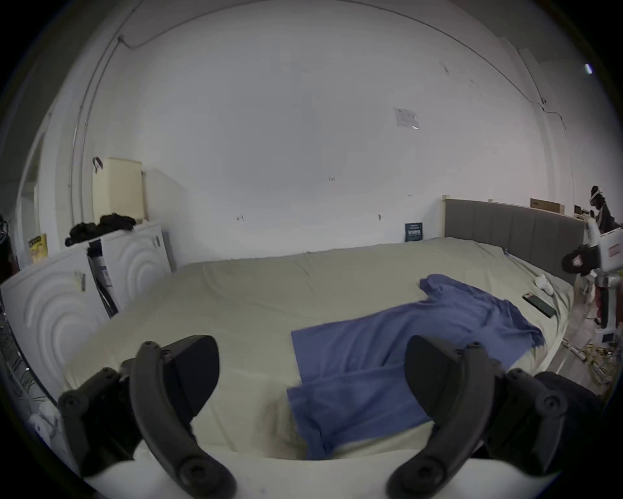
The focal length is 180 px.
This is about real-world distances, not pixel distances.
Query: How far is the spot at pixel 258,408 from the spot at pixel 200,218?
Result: 127.1 centimetres
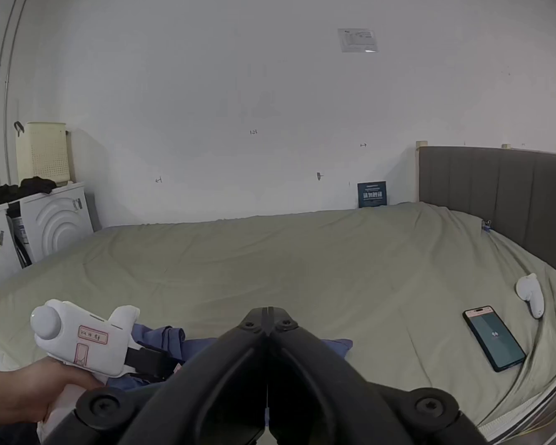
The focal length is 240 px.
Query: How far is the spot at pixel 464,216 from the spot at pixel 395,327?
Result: 64.6 centimetres
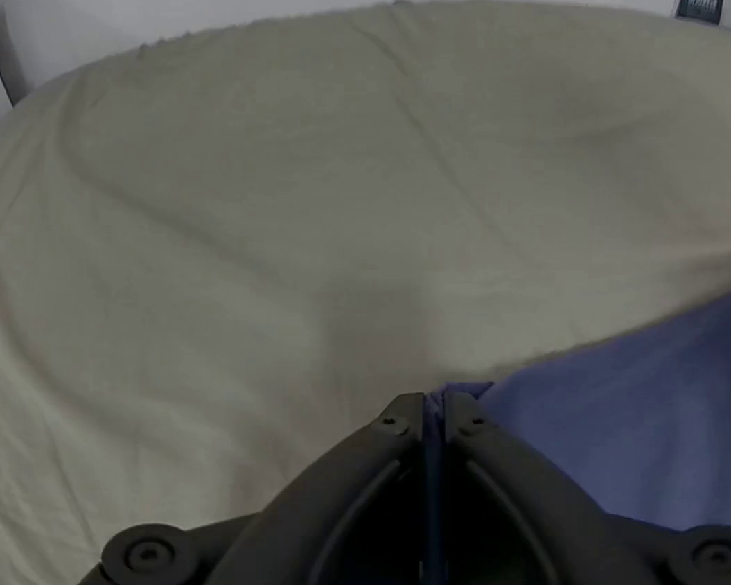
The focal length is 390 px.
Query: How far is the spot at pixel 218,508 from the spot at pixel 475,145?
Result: 27.6 centimetres
